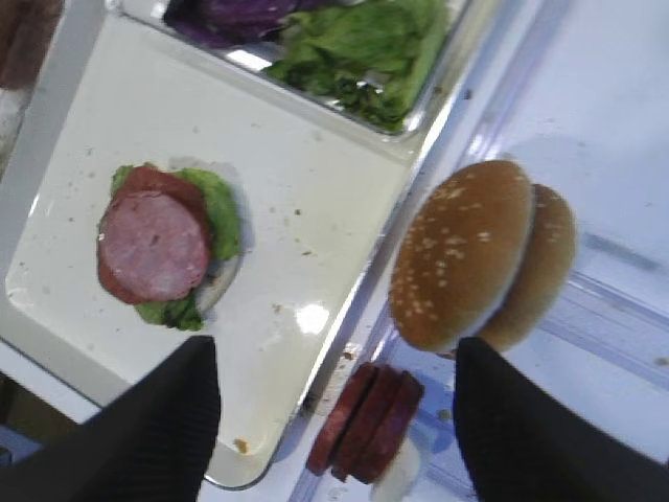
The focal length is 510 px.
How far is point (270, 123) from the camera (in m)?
0.319
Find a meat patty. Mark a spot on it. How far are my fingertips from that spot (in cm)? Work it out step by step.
Where the fingertips would meet: at (336, 376), depth ≈ 11.9 cm
Meat patty: at (359, 384), depth ≈ 25.6 cm
Ahead = object depth − fingertip depth = 25.6 − 11.9 = 13.7 cm
Right of the fingertips ≈ 1.1 cm
Down from the fingertips ≈ 4.2 cm
Distance = √(ahead² + right² + down²) = √(13.7² + 1.1² + 4.2²) = 14.4 cm
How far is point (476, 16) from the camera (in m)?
0.276
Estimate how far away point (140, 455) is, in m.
0.078
